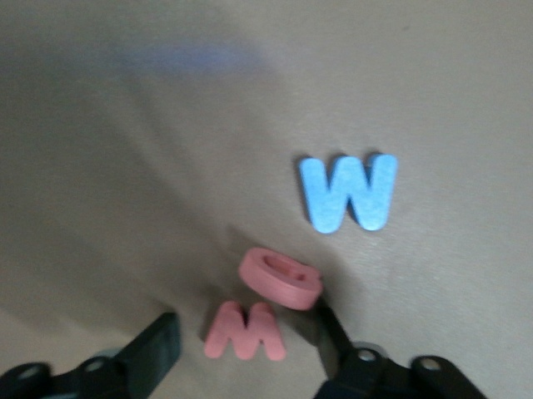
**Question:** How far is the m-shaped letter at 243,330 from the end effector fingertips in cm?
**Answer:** 2.4 centimetres in a straight line.

